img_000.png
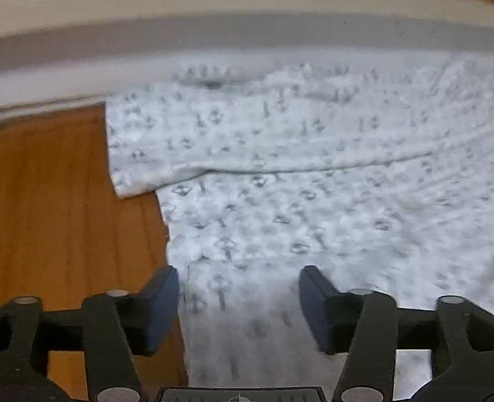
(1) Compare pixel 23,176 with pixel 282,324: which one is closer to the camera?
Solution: Checking pixel 23,176 against pixel 282,324, the one with less depth is pixel 282,324.
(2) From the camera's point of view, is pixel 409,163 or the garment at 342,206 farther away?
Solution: Of the two, the garment at 342,206 and pixel 409,163, the farther is pixel 409,163.
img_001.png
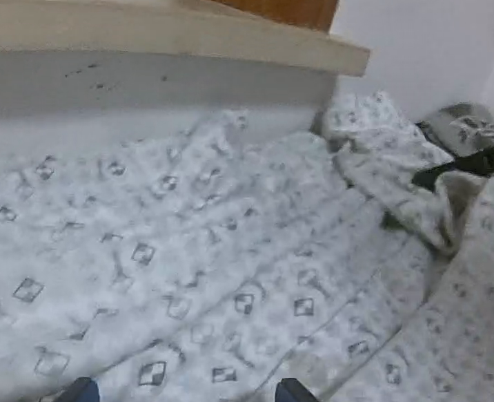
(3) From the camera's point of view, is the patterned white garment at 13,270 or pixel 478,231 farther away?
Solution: Measured from the camera, the farther of pixel 478,231 and the patterned white garment at 13,270 is pixel 478,231.
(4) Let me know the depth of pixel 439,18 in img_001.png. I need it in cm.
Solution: In camera coordinates, pixel 439,18 in img_001.png has a depth of 60.9 centimeters.
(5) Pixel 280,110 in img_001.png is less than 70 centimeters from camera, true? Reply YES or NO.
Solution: YES.
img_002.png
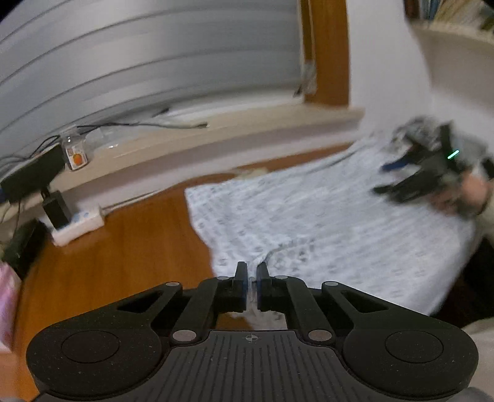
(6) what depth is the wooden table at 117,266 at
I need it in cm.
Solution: The distance between the lens and the wooden table at 117,266 is 30.2 centimeters.
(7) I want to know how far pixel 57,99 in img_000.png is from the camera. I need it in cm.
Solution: The camera sees pixel 57,99 in img_000.png at a depth of 36.4 centimeters.
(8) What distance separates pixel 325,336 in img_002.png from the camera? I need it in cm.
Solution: Pixel 325,336 in img_002.png appears at a camera distance of 6.0 centimeters.
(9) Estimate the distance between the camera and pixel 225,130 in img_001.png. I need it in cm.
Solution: The distance from the camera to pixel 225,130 in img_001.png comes out to 36.1 centimeters.
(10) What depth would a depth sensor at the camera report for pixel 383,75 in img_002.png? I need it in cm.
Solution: The distance from the camera to pixel 383,75 in img_002.png comes out to 55.9 centimeters.
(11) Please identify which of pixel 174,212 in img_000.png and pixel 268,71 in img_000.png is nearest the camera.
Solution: The nearer to the camera, of pixel 174,212 in img_000.png and pixel 268,71 in img_000.png, is pixel 174,212 in img_000.png.
